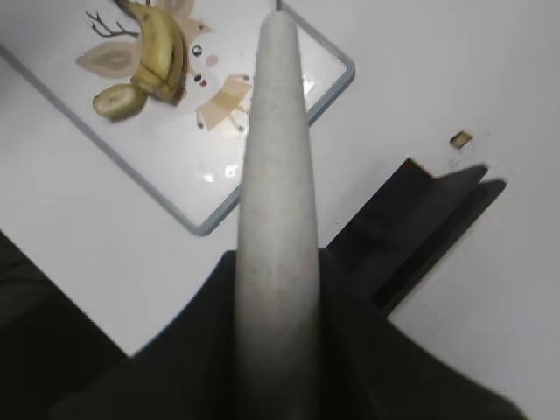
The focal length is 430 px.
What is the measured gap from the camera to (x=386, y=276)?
270mm

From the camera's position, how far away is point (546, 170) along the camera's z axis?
37.8 cm

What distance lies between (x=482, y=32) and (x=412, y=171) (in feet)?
0.45

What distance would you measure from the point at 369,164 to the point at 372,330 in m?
0.32

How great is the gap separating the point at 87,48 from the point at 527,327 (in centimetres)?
47.4

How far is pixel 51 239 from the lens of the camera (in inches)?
16.42

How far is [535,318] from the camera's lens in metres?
0.38

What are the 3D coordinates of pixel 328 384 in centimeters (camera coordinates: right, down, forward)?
(0.9, 3.7, 8.4)

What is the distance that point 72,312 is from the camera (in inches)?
17.64

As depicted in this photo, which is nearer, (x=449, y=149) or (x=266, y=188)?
(x=266, y=188)

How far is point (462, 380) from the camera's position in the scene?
0.06 m

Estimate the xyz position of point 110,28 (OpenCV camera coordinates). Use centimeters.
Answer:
(-16.2, -15.7, 40.9)

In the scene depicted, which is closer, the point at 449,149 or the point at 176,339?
the point at 176,339

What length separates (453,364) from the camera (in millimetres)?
384

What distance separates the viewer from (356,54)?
392 mm

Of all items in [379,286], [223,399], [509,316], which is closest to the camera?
[223,399]

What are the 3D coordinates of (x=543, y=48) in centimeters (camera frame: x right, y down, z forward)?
(22.9, -12.7, 37.9)

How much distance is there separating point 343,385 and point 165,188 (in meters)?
0.36

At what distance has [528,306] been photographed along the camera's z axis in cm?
37.8

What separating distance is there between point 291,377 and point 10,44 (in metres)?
0.47

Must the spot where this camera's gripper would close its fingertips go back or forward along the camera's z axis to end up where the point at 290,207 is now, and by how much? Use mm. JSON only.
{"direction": "back", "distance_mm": 27}

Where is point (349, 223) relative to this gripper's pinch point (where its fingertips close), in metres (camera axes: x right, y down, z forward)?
(0.063, 0.001, 0.267)

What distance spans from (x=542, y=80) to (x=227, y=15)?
0.941 feet

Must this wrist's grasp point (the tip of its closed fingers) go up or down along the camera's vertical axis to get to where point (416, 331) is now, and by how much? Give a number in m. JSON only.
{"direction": "down", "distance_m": 0.097}

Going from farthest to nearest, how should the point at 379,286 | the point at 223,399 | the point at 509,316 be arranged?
the point at 509,316, the point at 379,286, the point at 223,399

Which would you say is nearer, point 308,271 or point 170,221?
point 308,271

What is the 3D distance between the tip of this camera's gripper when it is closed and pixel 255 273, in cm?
3.4
